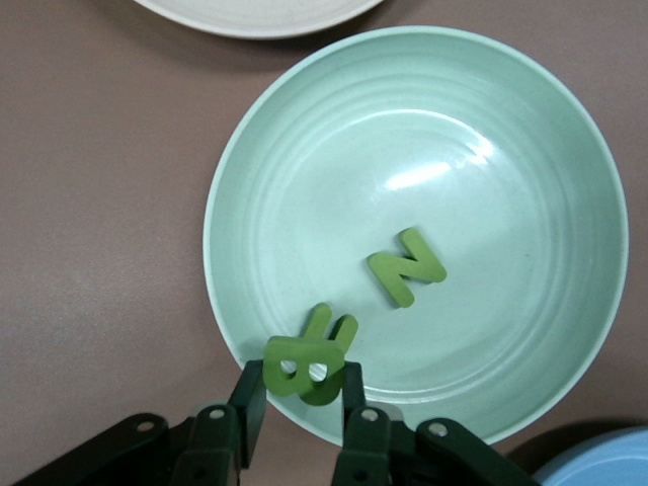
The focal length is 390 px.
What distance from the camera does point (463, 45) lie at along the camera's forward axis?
0.182 metres

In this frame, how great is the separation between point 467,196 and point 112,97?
0.608ft

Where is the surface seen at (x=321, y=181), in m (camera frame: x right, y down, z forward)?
(-0.003, -0.033, 0.197)

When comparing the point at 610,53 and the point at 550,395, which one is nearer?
the point at 550,395

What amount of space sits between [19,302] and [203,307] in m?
0.090

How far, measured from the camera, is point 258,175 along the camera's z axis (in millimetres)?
185

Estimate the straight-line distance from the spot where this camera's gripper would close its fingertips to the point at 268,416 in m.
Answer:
0.051

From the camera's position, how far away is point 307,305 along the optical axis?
0.197 metres

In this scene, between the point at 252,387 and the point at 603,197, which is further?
the point at 603,197

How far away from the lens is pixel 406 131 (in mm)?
200

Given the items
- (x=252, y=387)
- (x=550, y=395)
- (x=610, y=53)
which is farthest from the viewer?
(x=610, y=53)

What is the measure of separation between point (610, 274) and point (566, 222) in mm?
32

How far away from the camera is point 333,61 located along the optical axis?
178 millimetres

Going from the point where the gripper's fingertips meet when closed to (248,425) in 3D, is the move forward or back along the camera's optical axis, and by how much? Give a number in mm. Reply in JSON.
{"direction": "back", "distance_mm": 38}

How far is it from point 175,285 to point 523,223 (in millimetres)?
183

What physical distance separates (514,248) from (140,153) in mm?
198

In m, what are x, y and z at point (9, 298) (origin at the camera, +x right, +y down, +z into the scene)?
(-0.157, 0.025, 0.192)

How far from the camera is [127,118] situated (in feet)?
0.634

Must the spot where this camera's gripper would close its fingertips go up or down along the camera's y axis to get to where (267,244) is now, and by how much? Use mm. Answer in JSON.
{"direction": "up", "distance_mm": 64}

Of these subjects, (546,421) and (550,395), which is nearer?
(550,395)

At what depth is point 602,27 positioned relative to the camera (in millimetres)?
210

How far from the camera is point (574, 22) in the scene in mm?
209

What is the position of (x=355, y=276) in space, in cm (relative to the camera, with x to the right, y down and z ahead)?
(1.5, 1.5, 20.0)

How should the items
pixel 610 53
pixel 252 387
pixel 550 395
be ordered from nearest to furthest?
1. pixel 252 387
2. pixel 550 395
3. pixel 610 53

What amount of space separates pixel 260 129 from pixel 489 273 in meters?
0.137

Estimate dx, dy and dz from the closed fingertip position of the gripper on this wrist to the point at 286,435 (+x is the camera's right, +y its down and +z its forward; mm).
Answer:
(-11, 36, 40)

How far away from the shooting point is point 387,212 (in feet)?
0.658
